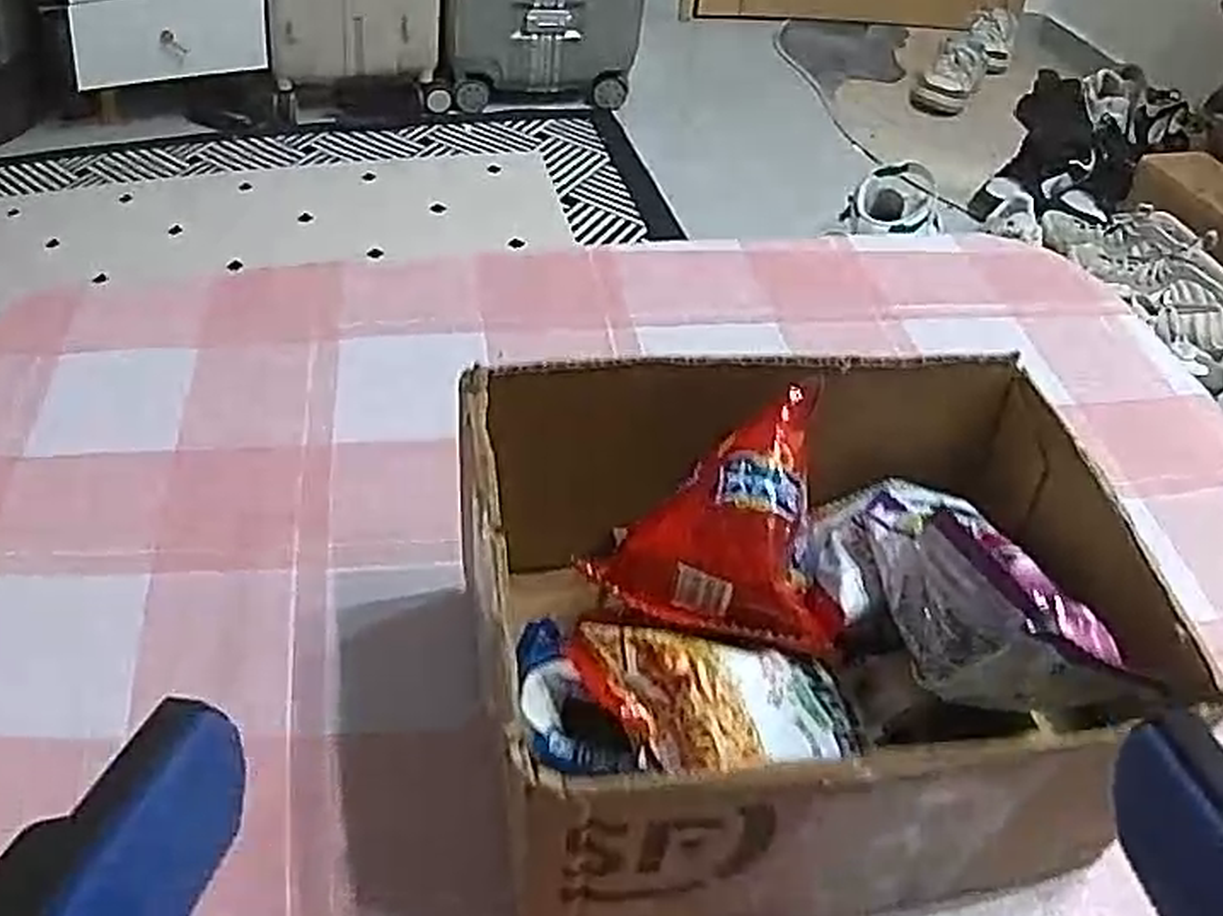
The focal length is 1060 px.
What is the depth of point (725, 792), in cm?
23.5
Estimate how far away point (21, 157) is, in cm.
154.5
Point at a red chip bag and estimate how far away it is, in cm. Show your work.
Pixel: (712, 558)
Opposite edges: (692, 474), (838, 639)
Size in pixels = sqrt((838 - 692)**2 + (639 - 474)**2) = 220 px
Actual size ~ 7.2 cm
Depth = focal length * actual size / size in pixels = 1060 * 7.2 / 220 = 34.7 cm
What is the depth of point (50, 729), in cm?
32.0
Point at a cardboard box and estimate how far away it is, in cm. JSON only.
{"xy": [570, 451], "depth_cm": 36.7}
